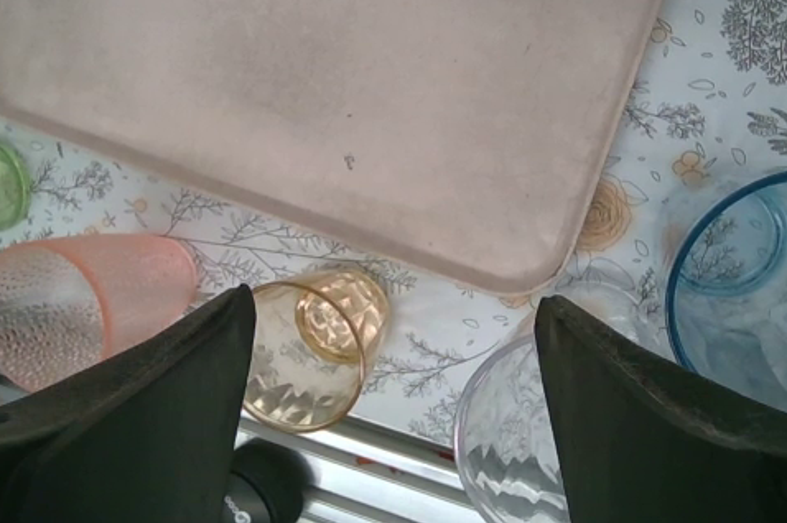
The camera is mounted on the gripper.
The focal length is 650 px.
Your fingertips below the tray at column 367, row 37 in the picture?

yes

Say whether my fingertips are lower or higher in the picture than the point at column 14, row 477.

higher

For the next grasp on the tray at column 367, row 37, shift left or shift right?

left

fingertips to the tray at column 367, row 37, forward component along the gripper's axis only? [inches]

8.5 in

